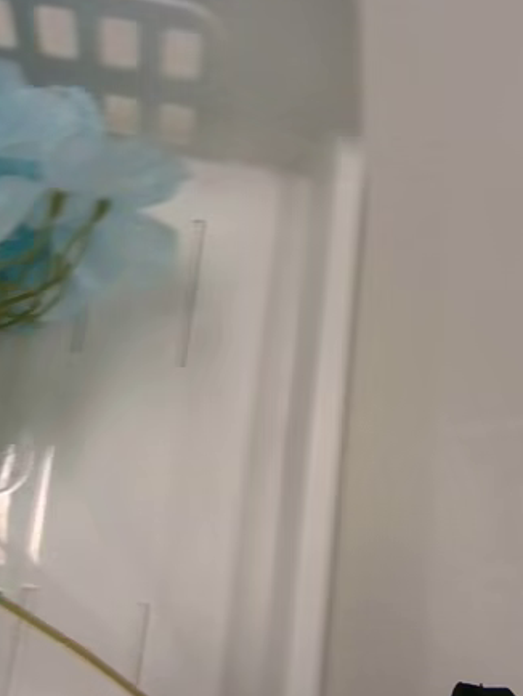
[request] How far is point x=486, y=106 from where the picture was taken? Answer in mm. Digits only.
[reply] 369
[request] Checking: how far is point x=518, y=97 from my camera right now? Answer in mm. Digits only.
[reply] 374
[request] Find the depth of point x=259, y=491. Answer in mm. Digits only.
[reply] 271
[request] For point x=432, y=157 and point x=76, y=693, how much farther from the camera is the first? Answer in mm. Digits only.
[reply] 117
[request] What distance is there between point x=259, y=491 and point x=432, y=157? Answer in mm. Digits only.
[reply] 205
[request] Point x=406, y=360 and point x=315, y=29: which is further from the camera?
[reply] point x=406, y=360
